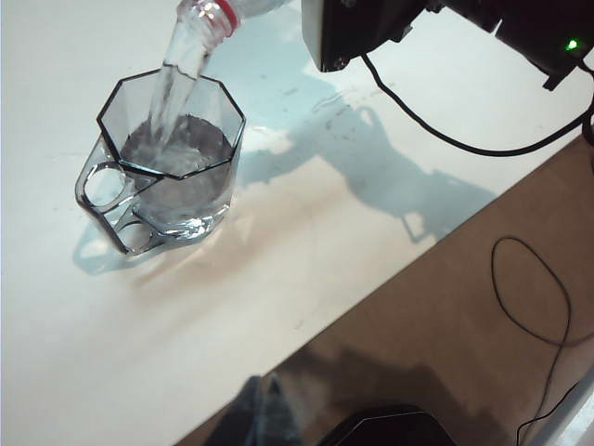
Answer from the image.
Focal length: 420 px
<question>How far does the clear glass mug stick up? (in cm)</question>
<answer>It stands 10.1 cm high.</answer>
